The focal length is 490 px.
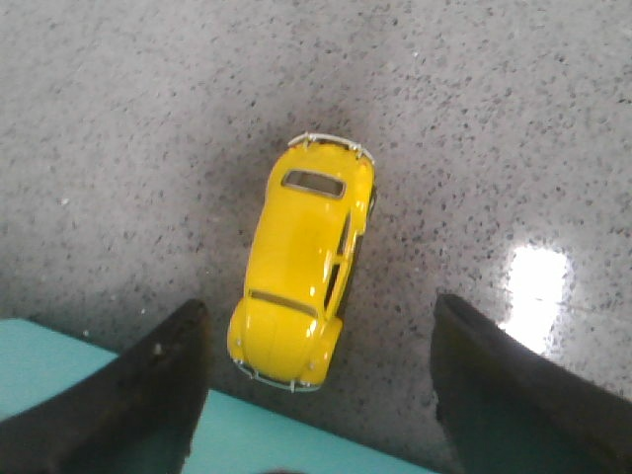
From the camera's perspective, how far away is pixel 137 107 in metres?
0.254

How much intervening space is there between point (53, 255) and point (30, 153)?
0.057 meters

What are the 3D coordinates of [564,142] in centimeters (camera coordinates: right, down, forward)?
(10.7, -3.2, 21.2)

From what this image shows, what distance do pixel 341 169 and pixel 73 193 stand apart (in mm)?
148

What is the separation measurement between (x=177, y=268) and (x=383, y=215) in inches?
4.17

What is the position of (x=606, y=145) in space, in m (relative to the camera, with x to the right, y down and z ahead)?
(0.123, -0.030, 0.209)

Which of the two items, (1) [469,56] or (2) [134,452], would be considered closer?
(2) [134,452]

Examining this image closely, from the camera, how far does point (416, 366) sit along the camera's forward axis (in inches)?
8.62

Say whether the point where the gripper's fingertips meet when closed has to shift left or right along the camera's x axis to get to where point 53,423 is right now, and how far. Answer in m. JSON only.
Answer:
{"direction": "left", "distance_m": 0.030}

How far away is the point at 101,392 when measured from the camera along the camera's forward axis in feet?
0.217

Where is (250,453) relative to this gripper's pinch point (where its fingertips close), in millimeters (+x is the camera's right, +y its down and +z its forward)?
(-23, 51, 59)

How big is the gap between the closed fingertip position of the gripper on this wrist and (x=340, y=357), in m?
0.115

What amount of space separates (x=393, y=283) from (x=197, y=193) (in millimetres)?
107

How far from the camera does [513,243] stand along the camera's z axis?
0.701ft

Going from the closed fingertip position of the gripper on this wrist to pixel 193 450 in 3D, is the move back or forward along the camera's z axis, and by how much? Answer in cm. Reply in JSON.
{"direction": "forward", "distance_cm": 4.5}

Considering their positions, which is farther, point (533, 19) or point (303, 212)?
point (533, 19)

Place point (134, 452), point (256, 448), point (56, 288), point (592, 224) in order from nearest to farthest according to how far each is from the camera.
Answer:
point (134, 452)
point (256, 448)
point (592, 224)
point (56, 288)

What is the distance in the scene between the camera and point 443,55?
0.225 meters

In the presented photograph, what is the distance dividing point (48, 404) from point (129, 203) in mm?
201

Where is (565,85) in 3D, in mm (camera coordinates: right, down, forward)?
(108, -57, 213)

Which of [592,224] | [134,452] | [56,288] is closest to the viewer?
[134,452]

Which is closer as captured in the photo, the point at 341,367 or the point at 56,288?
the point at 341,367

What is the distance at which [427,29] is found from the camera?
22.7 cm

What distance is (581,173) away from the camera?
0.689 feet

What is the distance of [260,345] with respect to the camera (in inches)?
8.15

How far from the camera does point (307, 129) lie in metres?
0.236

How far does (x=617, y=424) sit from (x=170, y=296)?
210 millimetres
